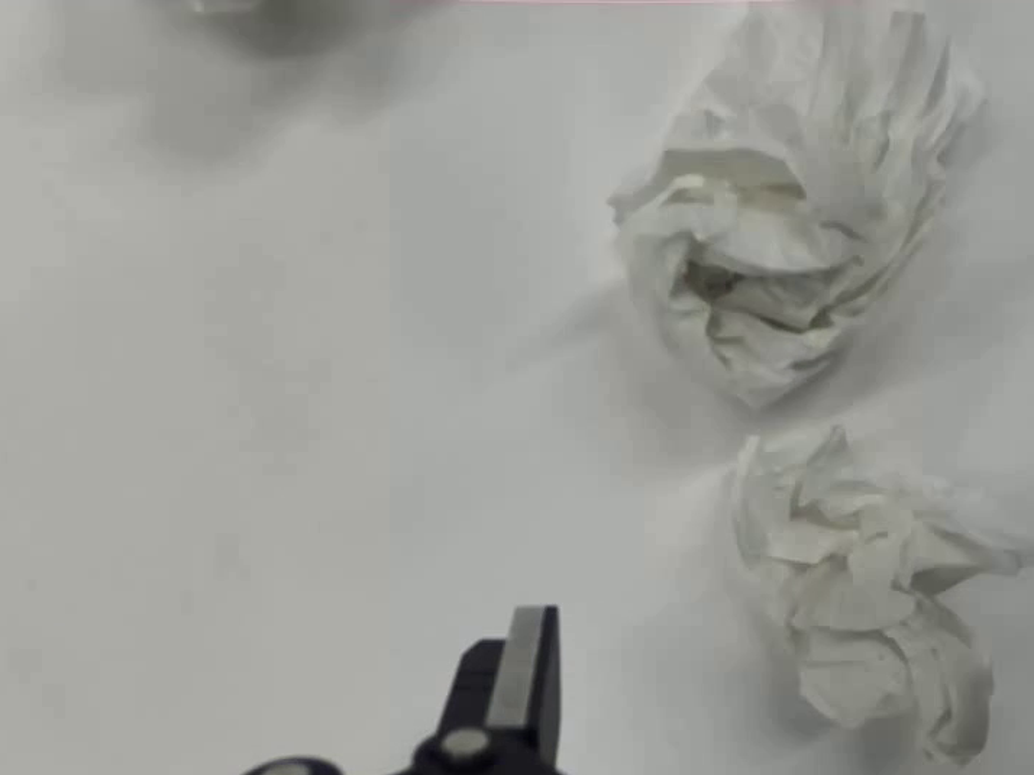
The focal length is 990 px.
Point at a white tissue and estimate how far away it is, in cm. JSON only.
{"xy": [776, 215], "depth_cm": 13.7}
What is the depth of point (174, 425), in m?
0.176
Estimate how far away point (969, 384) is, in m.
0.192
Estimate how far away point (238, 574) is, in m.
0.188
